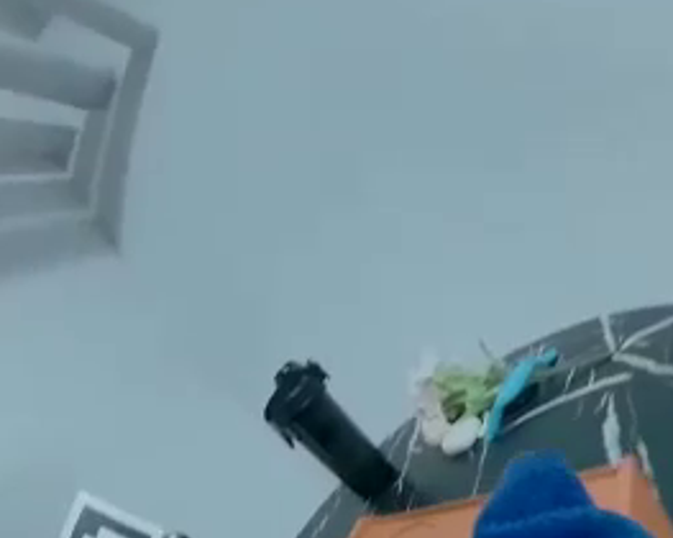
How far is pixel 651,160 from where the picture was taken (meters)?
0.944 m
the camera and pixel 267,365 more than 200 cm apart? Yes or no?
No
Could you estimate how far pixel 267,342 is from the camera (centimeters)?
130.5 cm
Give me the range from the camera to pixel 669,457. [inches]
7.2 in
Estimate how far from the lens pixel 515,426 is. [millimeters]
388 mm
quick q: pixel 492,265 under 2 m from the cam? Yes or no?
Yes
